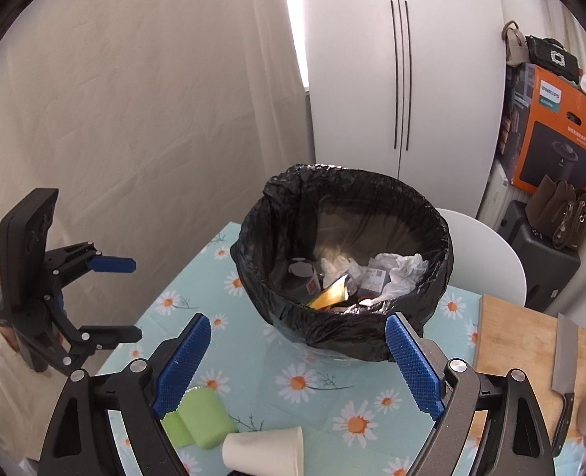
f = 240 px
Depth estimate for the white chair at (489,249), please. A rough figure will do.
around 38 cm

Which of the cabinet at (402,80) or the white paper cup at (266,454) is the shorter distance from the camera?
the white paper cup

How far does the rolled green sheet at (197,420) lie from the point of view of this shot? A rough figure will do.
around 24 cm

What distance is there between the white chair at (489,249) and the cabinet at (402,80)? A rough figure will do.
around 91 cm

